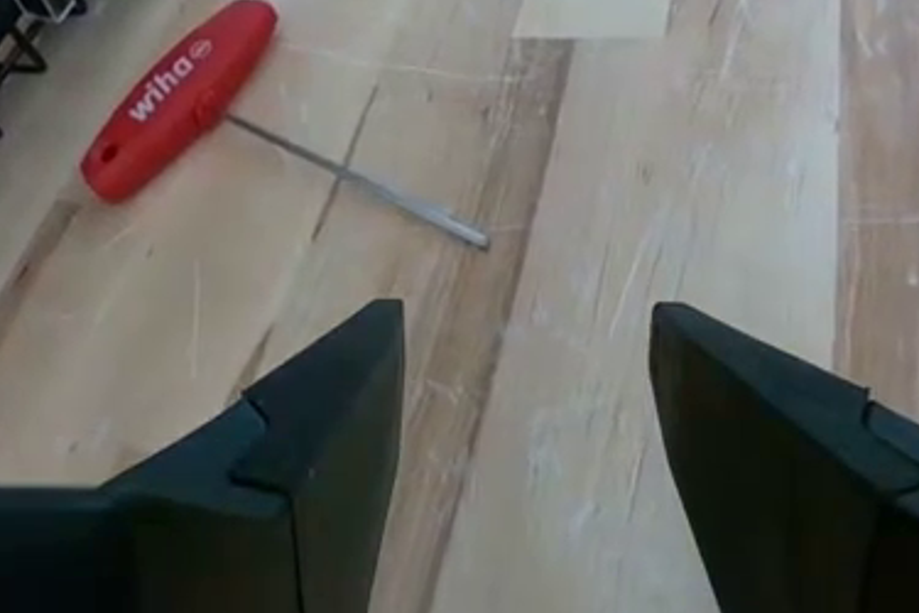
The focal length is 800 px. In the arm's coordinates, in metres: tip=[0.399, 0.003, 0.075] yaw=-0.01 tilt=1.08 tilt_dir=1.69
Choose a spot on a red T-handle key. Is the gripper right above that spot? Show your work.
Red T-handle key: at (189, 99)
Where the gripper would land: (585, 503)
Error right in the image ≈ -0.100 m
Error up in the image ≈ 0.120 m
Image right, in the arm's axes = (cos(yaw), sin(yaw)) = (cos(-0.01), sin(-0.01)) = (1.000, -0.010)
Image up, in the arm's axes = (-sin(yaw), cos(yaw)) = (0.010, 1.000)
Move = error right · image right + error up · image up = -0.100 · (1.000, -0.010) + 0.120 · (0.010, 1.000) = (-0.099, 0.121) m
New position = tip + move = (0.399, 0.003) + (-0.099, 0.121) = (0.300, 0.124) m
Length of the move = √((-0.099)² + 0.121²) = 0.156 m
Lined up (within 0.02 m)? 0.156 ≥ 0.02, so no
